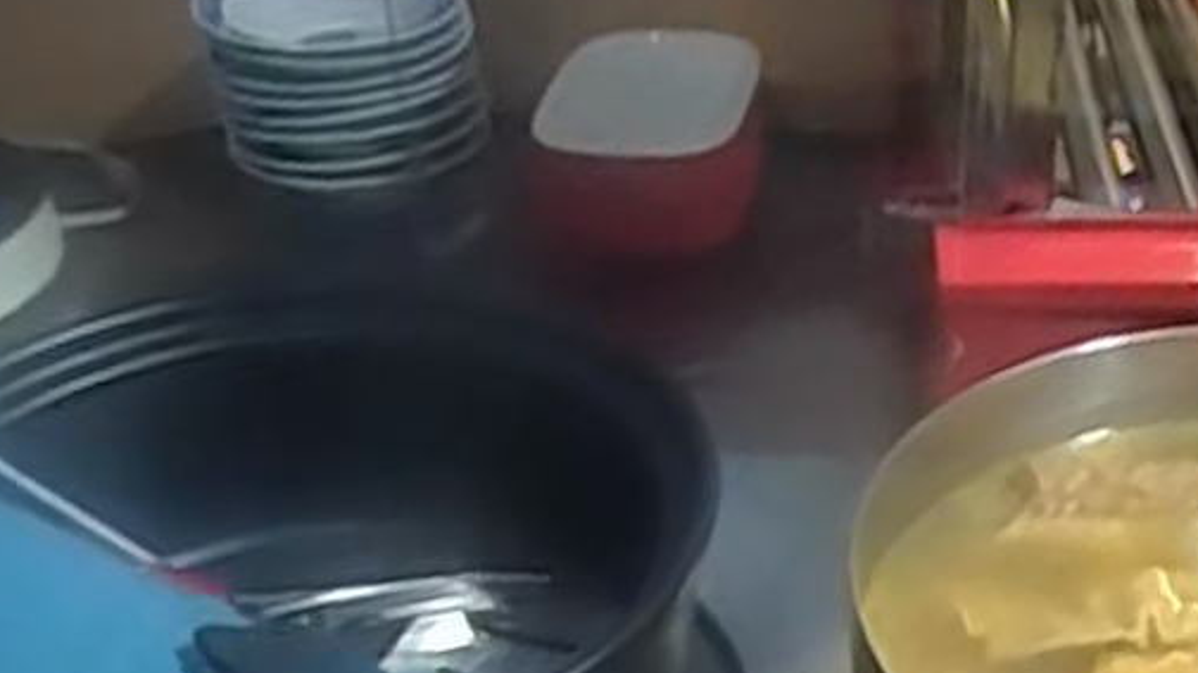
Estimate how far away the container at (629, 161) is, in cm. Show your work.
Opposite edges: (528, 146), (762, 146)
Real size ≈ 15.6 cm
Size in the image = 762 - 528 = 234 px
Focal length ≈ 1880 px
Depth = focal length · real size / size in the image = 1880 · 15.6 / 234 = 125.3 cm
